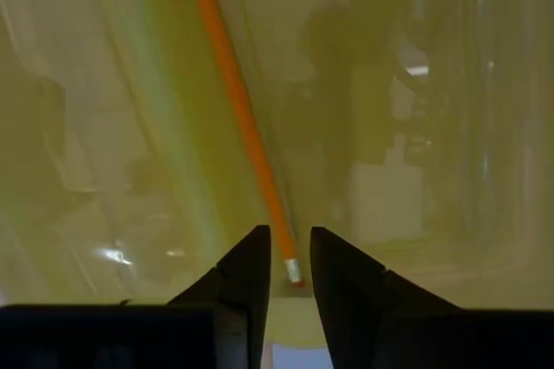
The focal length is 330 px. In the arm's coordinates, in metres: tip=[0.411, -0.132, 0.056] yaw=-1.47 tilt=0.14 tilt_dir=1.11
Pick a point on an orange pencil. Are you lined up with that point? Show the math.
Orange pencil: pixel (247, 133)
Spot straight below the gripper: (299, 195)
Gap right in the picture ≈ -0.025 m
Gap up in the picture ≈ 0.030 m
Picture right, in the arm's axes = (cos(yaw), sin(yaw)) = (cos(-1.47), sin(-1.47)) = (0.101, -0.995)
Picture up, in the arm's axes = (-sin(yaw), cos(yaw)) = (0.995, 0.101)
Move = gap right * picture right + gap up * picture up = -0.025 * (0.101, -0.995) + 0.030 * (0.995, 0.101) = (0.027, 0.028) m
Target = tip + move = (0.411, -0.132) + (0.027, 0.028) = (0.438, -0.104) m
Length of the move = sqrt(0.027^2 + 0.028^2) = 0.039 m
Lined up (within 0.02 m)? 0.039 >= 0.02, so no
